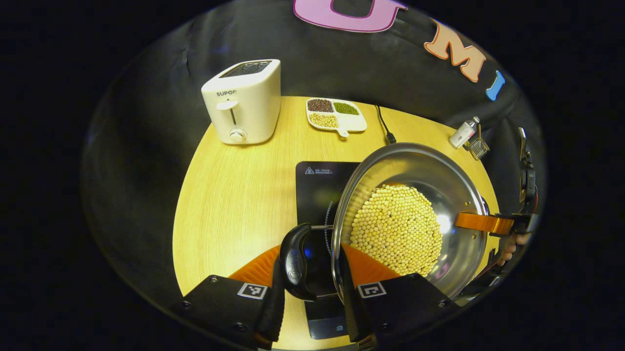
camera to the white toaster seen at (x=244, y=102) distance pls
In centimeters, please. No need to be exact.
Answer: 21 centimeters or so.
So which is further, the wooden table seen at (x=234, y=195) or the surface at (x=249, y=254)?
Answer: I think the wooden table seen at (x=234, y=195).
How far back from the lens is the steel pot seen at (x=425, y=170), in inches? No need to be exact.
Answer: The camera is 8 inches from the steel pot seen at (x=425, y=170).
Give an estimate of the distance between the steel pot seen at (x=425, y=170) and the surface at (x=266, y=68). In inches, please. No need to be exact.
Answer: It comes to 13 inches.
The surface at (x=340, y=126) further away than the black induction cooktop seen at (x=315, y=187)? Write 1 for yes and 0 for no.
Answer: 1
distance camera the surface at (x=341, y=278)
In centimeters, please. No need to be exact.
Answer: Somewhere near 9 centimeters.
